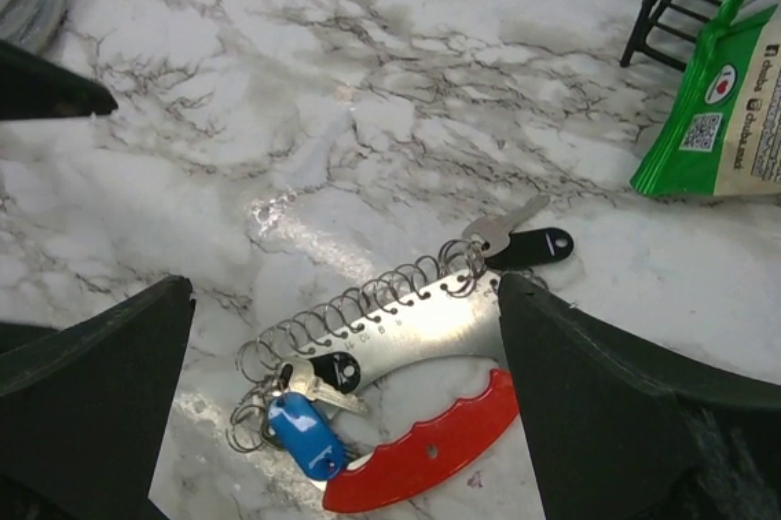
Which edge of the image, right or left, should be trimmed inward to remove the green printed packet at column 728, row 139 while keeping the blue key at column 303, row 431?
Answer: Right.
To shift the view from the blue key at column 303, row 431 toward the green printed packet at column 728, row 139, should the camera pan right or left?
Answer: Right.
